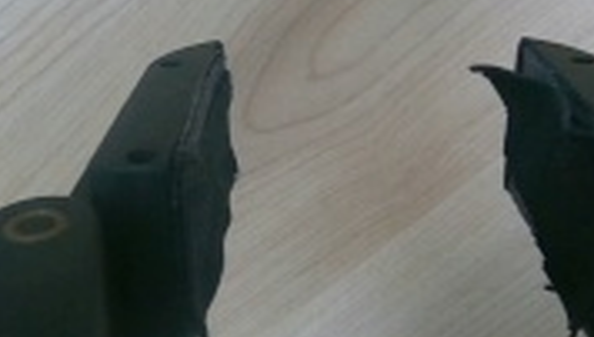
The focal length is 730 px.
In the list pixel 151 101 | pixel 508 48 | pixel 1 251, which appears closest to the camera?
pixel 1 251

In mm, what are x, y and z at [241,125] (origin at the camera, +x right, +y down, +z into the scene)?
(-14, -11, 186)

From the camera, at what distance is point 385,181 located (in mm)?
187

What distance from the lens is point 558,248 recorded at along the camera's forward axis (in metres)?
0.095

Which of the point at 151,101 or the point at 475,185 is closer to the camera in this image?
the point at 151,101

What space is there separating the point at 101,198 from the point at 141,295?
0.012m

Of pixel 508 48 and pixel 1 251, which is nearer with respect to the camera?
pixel 1 251

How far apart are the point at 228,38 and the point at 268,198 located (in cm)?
4.3

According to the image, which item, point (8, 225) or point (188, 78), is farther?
point (188, 78)

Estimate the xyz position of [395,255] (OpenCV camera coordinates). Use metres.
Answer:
(0.026, 0.023, 0.192)

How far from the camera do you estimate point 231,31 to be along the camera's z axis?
0.180 metres

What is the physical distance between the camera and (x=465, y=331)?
0.196m

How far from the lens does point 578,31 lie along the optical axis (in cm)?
17.4

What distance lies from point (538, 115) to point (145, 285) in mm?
58

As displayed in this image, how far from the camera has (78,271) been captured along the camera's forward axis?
7.1 cm

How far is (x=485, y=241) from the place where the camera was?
0.620 ft

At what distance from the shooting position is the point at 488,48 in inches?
6.95

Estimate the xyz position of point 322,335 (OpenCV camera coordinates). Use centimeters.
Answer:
(0.7, 4.5, 19.9)

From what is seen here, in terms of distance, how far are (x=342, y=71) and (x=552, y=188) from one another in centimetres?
9.1

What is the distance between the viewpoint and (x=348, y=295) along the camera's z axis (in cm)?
19.5

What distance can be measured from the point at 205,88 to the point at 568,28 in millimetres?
111

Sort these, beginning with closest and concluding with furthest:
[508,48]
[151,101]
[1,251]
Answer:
[1,251] → [151,101] → [508,48]

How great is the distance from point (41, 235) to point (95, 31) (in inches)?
4.62
